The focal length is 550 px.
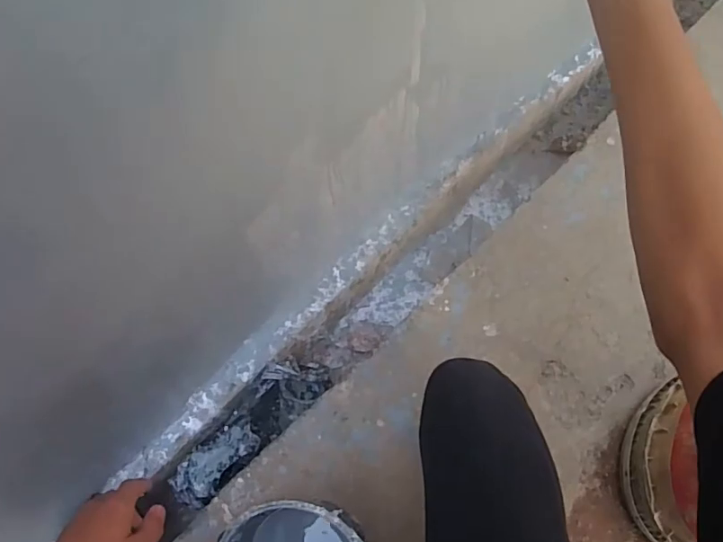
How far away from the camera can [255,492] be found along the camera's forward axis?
77.9 centimetres

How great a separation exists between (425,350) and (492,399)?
26.0 cm

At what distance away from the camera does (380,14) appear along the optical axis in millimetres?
533

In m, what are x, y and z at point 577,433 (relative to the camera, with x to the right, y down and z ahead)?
(0.332, 0.251, 0.782)

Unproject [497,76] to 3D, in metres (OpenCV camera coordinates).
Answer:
(0.234, -0.346, 0.909)

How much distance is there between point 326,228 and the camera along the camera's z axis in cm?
83.4

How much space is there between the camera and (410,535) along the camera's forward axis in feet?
2.487

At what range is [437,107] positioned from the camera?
830 millimetres

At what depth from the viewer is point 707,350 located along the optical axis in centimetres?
24.3

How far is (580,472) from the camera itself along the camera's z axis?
2.510 feet

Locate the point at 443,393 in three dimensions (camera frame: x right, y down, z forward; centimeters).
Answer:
(9.7, 14.5, 64.1)

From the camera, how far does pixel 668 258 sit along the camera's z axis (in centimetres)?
27.1

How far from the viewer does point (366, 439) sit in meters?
0.810

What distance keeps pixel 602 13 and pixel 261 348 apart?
715 mm
